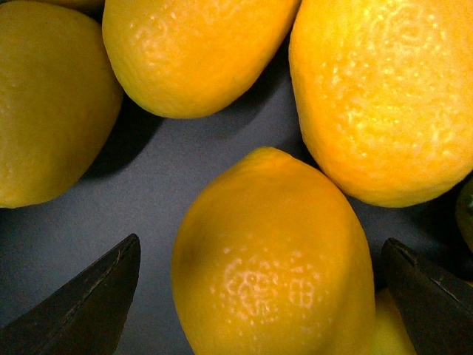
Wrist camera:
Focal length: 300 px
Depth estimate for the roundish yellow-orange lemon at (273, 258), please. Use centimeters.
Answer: Its depth is about 7.1 cm.
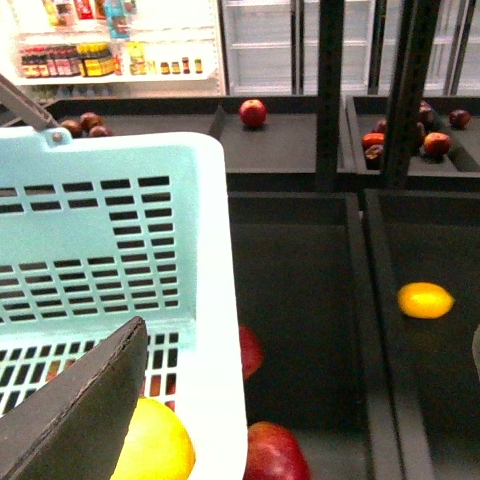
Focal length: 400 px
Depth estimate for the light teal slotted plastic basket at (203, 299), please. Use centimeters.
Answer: Its depth is about 20.9 cm.
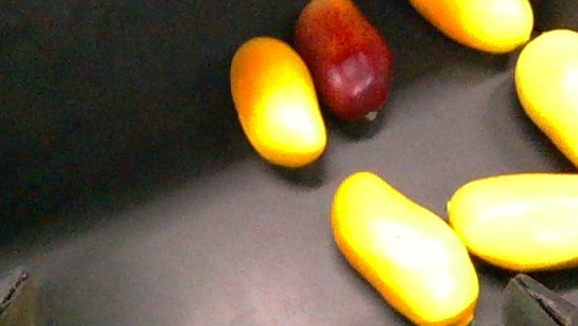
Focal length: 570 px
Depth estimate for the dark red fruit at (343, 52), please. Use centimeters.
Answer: Its depth is about 43.1 cm.
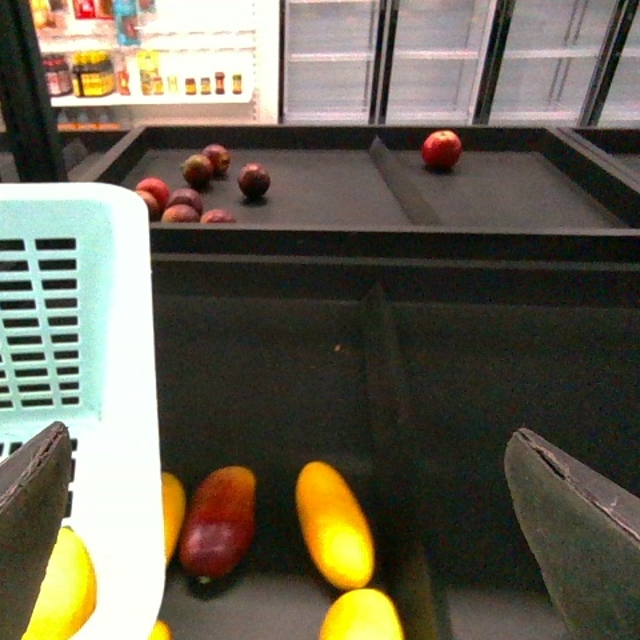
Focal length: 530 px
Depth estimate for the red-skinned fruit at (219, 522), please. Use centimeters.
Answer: Its depth is about 47.2 cm.
